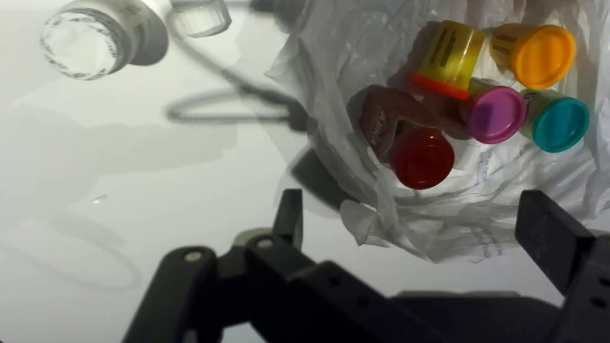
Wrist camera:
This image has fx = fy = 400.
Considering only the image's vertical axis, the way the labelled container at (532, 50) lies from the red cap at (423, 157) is up.
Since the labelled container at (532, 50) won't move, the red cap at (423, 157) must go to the right in the image to meet it.
